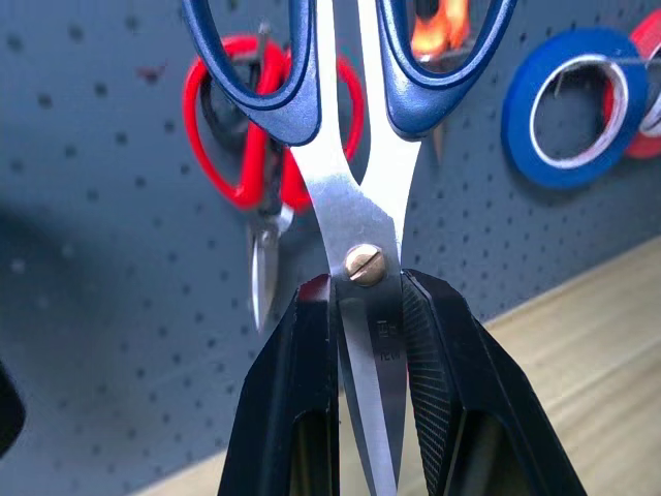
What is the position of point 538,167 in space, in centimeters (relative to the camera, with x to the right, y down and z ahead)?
(16.3, -6.5, 31.6)

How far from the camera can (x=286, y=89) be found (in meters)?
0.085

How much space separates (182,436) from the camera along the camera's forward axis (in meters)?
0.320

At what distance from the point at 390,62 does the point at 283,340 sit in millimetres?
60

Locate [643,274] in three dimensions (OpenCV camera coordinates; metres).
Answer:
(0.331, 0.025, 0.424)

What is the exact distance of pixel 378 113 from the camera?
0.287ft

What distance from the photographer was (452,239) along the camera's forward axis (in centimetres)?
33.3

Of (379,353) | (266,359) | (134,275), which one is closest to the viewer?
(266,359)

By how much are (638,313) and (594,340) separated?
2.42 inches

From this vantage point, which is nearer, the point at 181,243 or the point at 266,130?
the point at 266,130

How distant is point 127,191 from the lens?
0.226 meters

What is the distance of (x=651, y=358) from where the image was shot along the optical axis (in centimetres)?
34.1

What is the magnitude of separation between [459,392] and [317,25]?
7.4 cm

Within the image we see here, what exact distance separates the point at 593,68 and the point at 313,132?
31.8cm

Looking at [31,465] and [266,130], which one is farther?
[31,465]

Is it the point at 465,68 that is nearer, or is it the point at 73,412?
the point at 465,68

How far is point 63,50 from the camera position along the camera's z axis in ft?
0.632

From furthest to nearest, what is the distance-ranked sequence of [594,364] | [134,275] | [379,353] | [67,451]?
[594,364]
[67,451]
[134,275]
[379,353]

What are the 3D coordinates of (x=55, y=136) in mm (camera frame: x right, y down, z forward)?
(-140, -58, 204)

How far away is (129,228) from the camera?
0.234 meters

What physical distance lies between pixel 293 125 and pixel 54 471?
1.108 feet

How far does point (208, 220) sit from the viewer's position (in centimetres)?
24.7

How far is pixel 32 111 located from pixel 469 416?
0.771ft
